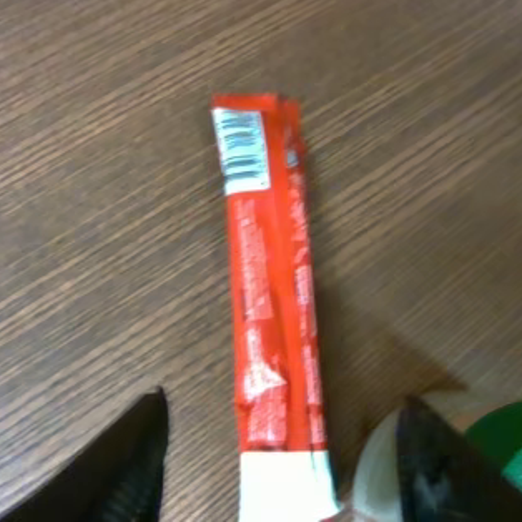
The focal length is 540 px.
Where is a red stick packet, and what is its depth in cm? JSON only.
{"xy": [285, 472], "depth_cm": 16.6}
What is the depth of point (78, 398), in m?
0.172
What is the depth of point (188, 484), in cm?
17.0
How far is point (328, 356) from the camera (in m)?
0.186
